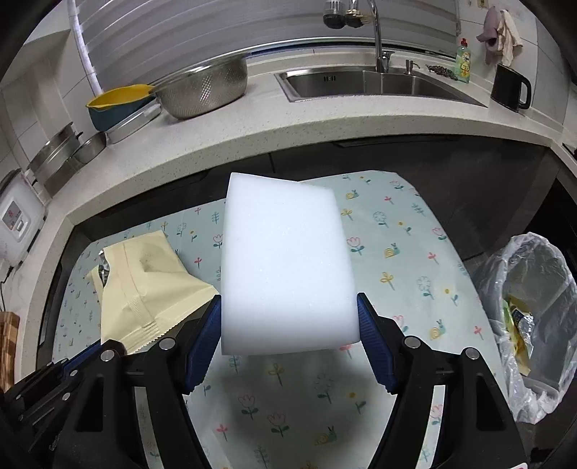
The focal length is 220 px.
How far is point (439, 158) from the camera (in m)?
0.383
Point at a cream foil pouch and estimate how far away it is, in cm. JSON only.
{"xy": [149, 292], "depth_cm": 13.8}
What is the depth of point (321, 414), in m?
0.141
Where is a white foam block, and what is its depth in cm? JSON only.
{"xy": [289, 295], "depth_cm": 10.3}
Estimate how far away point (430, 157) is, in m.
0.380
